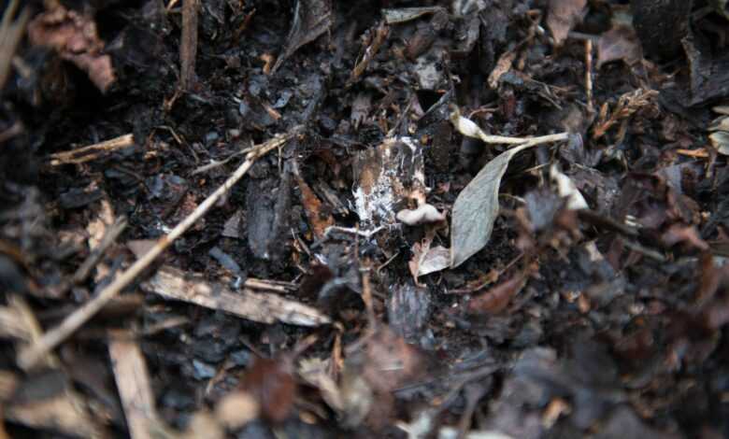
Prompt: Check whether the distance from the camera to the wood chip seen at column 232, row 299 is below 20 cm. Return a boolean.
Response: false

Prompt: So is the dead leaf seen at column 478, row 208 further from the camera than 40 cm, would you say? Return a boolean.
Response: false

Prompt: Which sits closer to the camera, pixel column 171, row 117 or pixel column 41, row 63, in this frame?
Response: It looks like pixel column 41, row 63 is nearer.

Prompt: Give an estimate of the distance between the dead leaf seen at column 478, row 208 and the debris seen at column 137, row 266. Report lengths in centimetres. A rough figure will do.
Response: 11 cm or so.

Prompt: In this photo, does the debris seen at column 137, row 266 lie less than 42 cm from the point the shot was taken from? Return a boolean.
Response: true

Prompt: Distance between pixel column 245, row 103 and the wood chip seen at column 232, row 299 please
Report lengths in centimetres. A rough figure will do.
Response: About 7 cm.

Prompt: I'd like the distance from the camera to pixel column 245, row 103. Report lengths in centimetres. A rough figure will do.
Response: 30 cm from the camera.

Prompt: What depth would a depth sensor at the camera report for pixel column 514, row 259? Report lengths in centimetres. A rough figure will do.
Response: Roughly 28 cm from the viewpoint.

